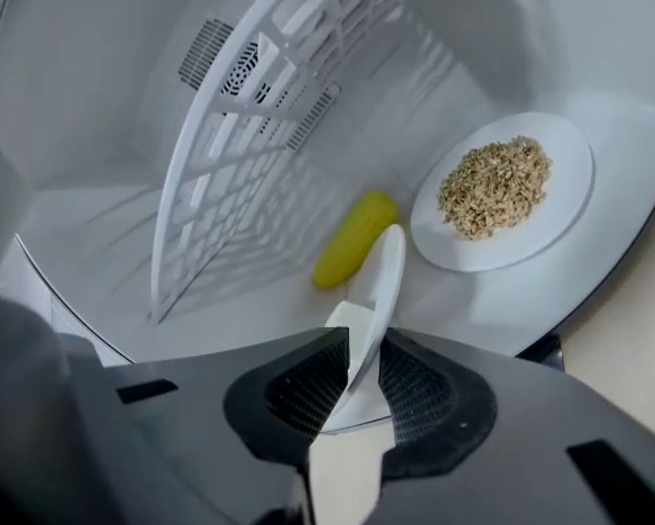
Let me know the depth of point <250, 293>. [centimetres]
23

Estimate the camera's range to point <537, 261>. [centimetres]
7

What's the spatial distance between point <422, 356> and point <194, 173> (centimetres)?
13

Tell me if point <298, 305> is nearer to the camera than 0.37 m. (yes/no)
yes

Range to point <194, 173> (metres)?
0.08

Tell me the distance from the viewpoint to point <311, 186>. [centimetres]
24

